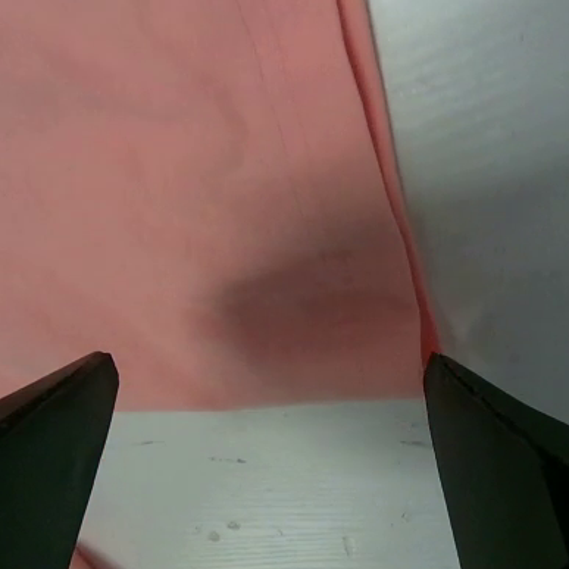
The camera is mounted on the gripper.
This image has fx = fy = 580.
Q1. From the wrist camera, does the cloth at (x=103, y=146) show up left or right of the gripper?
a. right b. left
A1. b

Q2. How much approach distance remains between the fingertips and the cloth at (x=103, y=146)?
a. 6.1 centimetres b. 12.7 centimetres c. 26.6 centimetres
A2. a

